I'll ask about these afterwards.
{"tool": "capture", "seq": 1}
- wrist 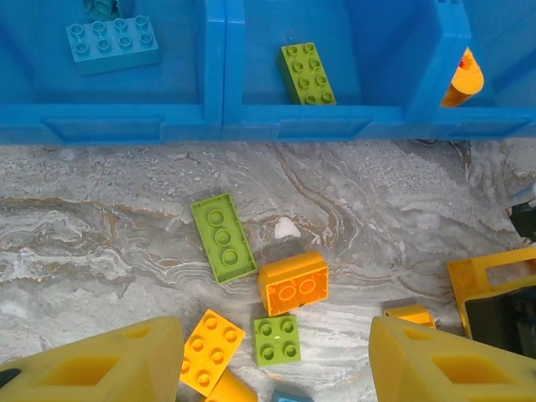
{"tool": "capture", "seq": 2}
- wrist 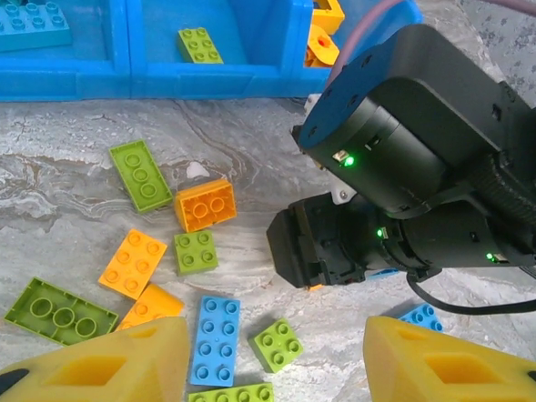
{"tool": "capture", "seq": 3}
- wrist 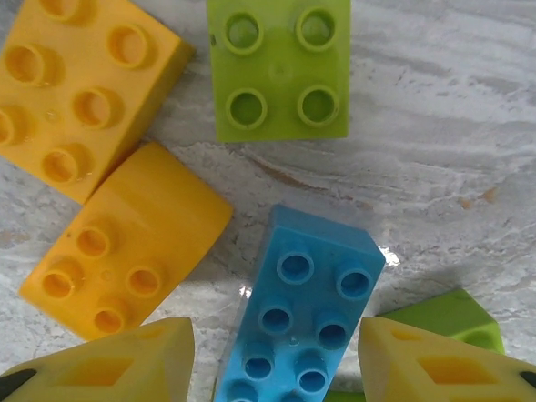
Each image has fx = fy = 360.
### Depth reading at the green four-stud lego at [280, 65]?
0.081 m

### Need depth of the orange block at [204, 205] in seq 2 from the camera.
0.304 m

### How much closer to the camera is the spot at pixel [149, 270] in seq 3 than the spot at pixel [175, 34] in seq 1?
0.220 m

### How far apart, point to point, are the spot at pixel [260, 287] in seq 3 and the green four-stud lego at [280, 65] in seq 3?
0.056 m

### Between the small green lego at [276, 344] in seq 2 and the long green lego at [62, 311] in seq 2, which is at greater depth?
The small green lego

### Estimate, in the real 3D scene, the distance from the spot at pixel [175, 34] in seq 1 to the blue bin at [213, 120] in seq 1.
0.124 m

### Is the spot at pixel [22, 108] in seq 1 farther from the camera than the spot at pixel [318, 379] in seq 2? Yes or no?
No

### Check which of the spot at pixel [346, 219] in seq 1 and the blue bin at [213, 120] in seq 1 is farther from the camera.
The spot at pixel [346, 219] in seq 1

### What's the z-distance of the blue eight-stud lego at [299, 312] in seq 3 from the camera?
0.098 m

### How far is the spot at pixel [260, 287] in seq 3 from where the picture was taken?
0.096 m

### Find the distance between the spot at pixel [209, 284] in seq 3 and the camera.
0.117 m

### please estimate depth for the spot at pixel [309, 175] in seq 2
0.388 m

